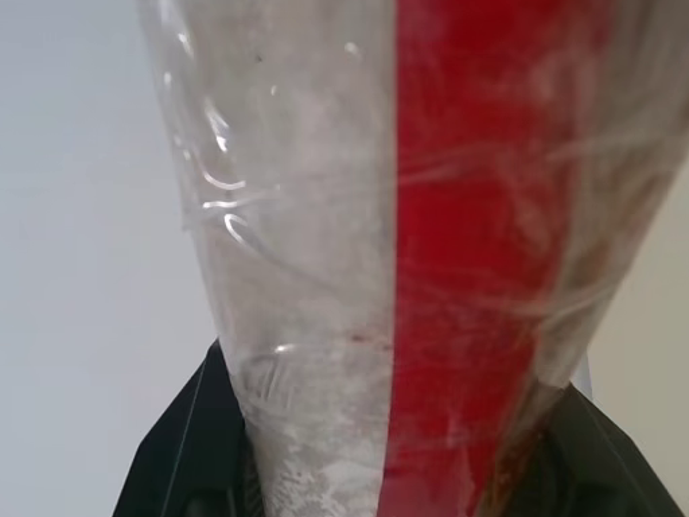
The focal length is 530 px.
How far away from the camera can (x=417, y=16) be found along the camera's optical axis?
6.7cm

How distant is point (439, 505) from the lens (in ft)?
0.223

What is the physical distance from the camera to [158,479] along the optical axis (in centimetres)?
6.1

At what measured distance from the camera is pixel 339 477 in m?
0.066

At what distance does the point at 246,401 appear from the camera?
68 millimetres

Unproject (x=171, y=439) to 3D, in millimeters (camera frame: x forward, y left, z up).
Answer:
(64, 21, -22)

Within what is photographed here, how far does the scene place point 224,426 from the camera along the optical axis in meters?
0.065

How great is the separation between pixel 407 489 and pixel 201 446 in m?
0.026

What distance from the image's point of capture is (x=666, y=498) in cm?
6.5

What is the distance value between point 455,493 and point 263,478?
0.083 feet

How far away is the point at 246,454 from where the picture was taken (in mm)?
65

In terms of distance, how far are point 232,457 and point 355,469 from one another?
15 millimetres

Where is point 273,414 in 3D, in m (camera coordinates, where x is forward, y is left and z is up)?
(0.066, 0.009, -0.020)

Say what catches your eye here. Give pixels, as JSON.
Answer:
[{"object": "clear bottle", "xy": [295, 226]}]
